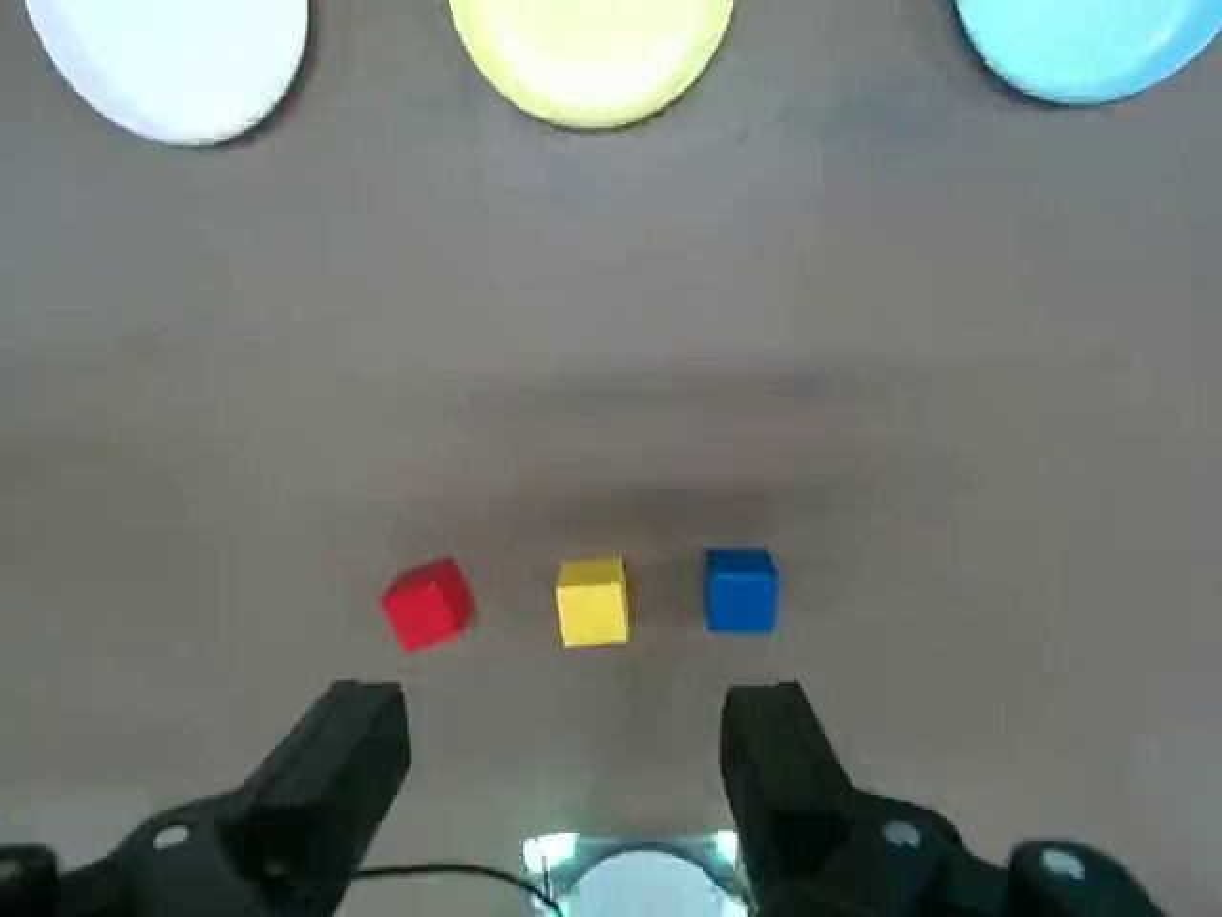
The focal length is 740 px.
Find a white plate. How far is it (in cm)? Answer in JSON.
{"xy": [172, 56], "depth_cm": 49.2}
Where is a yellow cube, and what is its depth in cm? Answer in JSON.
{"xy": [590, 600], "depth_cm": 54.8}
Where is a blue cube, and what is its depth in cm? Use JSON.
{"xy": [739, 589], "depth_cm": 54.1}
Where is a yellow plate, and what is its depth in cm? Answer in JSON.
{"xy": [587, 56], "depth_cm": 48.1}
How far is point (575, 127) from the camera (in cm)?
49.9
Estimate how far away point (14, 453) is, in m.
0.586
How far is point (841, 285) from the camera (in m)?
0.524
